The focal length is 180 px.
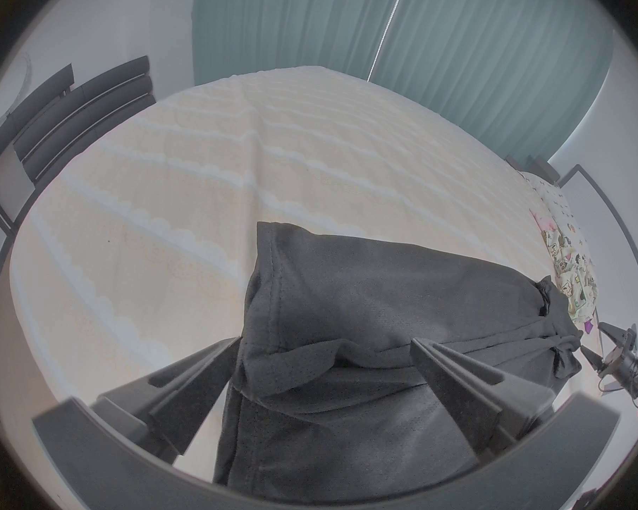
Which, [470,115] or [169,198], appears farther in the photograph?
[470,115]

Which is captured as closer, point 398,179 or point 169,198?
point 169,198

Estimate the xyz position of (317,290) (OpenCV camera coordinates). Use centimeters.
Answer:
(-0.1, 2.2, 11.2)

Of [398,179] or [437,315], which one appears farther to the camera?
[398,179]

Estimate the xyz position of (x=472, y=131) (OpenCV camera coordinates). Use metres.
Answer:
(1.210, -0.980, 0.988)

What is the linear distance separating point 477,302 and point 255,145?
0.29 metres

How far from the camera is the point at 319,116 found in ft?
0.93

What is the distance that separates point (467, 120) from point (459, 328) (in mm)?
1708

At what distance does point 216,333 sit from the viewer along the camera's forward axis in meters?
0.10

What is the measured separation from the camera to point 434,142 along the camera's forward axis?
373mm

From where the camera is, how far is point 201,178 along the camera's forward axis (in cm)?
15.4

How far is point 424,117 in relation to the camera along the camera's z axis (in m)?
0.55

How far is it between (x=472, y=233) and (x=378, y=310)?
21.7 centimetres

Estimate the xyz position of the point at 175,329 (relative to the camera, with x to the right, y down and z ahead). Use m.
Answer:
(-0.088, 0.046, 0.090)

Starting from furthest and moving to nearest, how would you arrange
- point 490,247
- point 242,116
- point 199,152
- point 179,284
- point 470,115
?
point 470,115 → point 242,116 → point 490,247 → point 199,152 → point 179,284

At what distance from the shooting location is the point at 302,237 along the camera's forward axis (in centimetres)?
13.0

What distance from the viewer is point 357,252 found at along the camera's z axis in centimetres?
13.5

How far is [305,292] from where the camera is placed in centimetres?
10.6

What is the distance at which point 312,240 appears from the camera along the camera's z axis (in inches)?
5.19

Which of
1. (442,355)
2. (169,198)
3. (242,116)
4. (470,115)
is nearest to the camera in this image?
(442,355)

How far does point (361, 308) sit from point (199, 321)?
4.02 inches

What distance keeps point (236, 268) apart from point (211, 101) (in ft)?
1.27

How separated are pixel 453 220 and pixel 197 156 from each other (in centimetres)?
33.4
